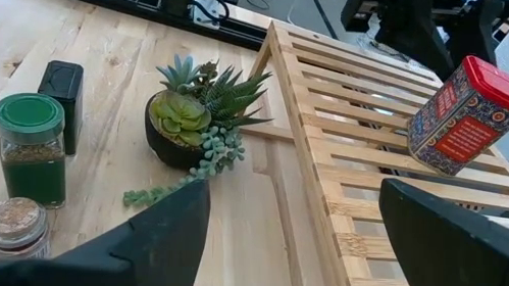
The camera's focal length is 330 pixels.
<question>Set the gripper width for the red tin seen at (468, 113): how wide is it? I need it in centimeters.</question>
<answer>Something like 5.8 cm.</answer>
